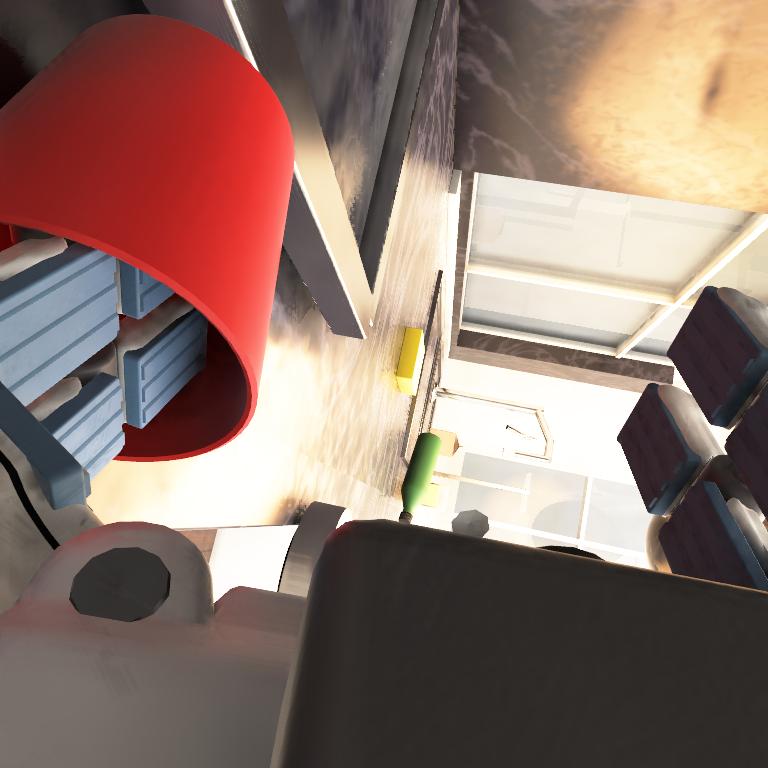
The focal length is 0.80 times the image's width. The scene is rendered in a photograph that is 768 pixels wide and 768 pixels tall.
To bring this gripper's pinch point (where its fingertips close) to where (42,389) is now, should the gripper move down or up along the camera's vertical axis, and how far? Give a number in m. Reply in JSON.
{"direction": "down", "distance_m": 0.017}

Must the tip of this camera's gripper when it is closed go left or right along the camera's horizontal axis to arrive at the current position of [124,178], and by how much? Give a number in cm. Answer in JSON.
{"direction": "left", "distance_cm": 5.2}

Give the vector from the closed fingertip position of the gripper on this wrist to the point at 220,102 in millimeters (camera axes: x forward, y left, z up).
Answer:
(-17, 44, 43)

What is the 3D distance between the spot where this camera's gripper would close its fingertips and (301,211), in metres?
0.138

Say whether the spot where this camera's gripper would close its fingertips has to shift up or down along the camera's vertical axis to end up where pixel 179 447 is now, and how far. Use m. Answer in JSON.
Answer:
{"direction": "down", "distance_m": 0.031}

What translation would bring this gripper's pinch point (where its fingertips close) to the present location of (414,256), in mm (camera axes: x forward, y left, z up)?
(848, -40, 189)

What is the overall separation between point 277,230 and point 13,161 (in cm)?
5.4

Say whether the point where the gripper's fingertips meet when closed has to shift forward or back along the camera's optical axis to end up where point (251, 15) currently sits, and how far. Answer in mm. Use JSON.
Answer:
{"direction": "forward", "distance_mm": 22}

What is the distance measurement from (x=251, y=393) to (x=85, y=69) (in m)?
0.072

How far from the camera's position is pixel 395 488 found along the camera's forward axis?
59.19 inches

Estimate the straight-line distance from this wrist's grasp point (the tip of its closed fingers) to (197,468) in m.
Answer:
0.184

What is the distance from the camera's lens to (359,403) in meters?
0.729

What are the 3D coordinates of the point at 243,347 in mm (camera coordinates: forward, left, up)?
(111, 25, 7)

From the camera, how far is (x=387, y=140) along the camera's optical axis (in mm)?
472

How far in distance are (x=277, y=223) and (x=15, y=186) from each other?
0.057 meters

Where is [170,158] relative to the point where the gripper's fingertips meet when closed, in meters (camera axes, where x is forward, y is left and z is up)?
(-0.037, 0.048, 0.025)

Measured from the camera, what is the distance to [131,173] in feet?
0.343

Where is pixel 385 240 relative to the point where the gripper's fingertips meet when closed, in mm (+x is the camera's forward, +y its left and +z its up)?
(308, 8, 89)

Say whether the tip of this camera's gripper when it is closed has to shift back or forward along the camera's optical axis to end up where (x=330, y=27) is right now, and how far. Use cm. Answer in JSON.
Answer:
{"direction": "forward", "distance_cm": 14.2}

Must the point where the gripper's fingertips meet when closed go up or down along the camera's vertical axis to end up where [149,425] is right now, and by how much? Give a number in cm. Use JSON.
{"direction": "down", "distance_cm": 2.6}
